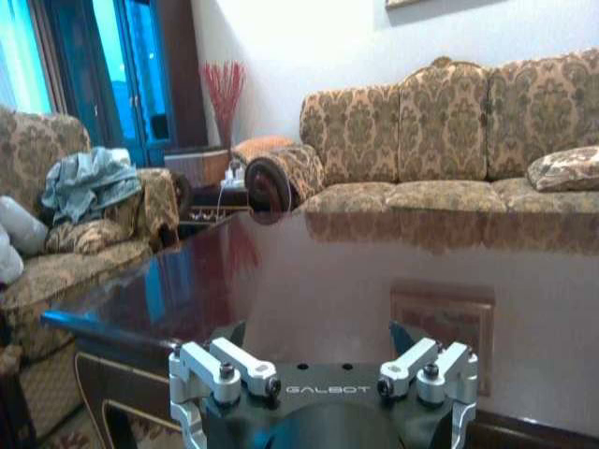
**is pixel x=23, y=238 closer than 0.5 m to the camera
(yes/no)**
no

**Tell me the distance between pixel x=19, y=167 and pixel x=477, y=155. [m] Number only.**
2.6

**the depth at pixel x=82, y=413 in m? Number only.**
1.2

